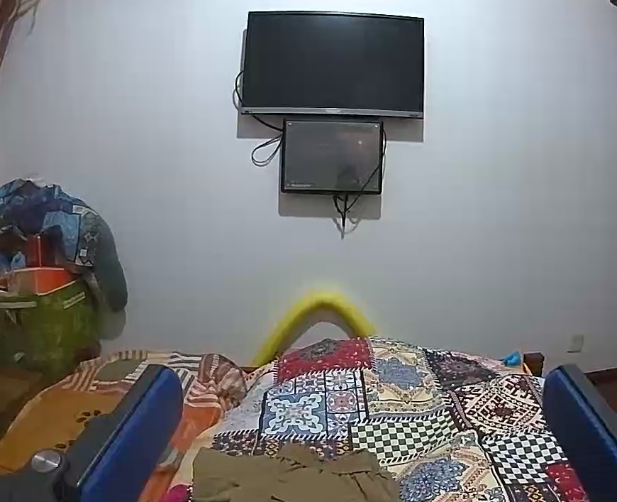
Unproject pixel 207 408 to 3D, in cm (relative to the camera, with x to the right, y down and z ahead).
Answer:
(-27.9, 41.9, 109.5)

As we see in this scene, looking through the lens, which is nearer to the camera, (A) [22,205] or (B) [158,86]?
(A) [22,205]

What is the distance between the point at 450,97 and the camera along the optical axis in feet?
5.68

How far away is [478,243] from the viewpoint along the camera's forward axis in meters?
1.82

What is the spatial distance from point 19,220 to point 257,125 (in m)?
1.09

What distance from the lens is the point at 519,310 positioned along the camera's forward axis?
1862 millimetres

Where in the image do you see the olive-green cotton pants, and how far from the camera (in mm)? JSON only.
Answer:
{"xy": [298, 490], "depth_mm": 540}

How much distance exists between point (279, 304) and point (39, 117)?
149.0 centimetres

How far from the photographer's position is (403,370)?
1001 millimetres

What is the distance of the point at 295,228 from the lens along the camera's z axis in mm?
1816

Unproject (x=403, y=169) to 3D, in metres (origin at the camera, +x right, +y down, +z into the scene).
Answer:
(0.394, -0.344, 1.777)

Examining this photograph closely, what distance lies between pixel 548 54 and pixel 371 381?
174.9 centimetres

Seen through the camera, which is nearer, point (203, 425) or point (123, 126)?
point (203, 425)

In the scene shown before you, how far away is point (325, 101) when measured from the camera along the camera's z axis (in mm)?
1680

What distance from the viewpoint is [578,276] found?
6.023 ft

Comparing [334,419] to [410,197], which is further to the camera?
[410,197]

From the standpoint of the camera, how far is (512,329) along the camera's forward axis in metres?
1.88

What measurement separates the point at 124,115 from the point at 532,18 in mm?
1955
